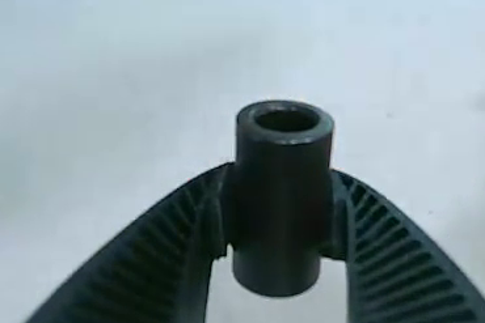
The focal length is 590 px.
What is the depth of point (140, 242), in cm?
9.9
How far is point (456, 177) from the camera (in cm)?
21.3
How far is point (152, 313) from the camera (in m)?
0.09
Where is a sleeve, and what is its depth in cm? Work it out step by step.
Location: (282, 188)
Endpoints: (280, 101), (280, 297)
Span in pixels = 297 - 101 = 196 px
Actual span ≈ 3.9 cm
Distance = focal length × actual span / span in pixels = 590 × 3.9 / 196 = 11.7 cm
